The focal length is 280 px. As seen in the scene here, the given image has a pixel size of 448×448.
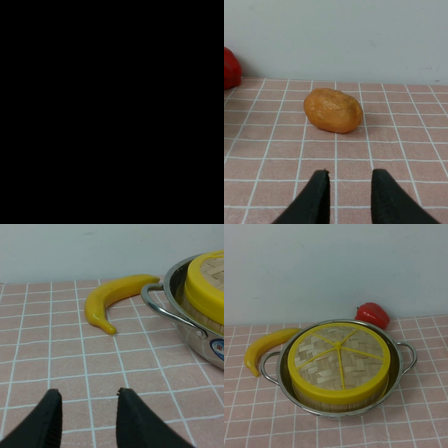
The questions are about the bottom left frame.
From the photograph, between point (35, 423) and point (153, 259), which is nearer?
point (35, 423)

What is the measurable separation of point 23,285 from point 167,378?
0.297m

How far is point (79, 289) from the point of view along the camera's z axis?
463 millimetres

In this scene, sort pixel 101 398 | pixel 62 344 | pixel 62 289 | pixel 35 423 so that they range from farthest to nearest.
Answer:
pixel 62 289 > pixel 62 344 > pixel 101 398 > pixel 35 423

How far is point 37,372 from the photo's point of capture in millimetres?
308

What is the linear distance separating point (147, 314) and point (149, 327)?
1.23 inches

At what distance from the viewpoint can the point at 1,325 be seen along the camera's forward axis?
0.378m

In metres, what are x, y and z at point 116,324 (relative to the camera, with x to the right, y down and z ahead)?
(0.006, -0.015, 0.385)

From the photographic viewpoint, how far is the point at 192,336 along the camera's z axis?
1.017ft

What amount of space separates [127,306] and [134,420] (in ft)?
1.126

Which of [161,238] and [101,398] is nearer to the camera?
[101,398]

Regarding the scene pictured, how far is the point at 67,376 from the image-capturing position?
1.002 ft

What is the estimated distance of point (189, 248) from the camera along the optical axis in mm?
501

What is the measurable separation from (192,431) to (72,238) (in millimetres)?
343

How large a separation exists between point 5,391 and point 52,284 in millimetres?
241

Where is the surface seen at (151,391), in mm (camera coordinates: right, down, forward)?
(40, 56, 293)

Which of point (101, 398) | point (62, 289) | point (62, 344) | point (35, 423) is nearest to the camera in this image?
point (35, 423)

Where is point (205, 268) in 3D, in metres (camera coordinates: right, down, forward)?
(0.109, -0.080, 0.346)

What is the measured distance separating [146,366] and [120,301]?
145mm

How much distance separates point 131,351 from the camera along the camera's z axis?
341 mm

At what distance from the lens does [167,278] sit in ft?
1.124

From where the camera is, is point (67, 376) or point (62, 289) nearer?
point (67, 376)

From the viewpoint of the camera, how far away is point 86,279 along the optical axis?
506 mm
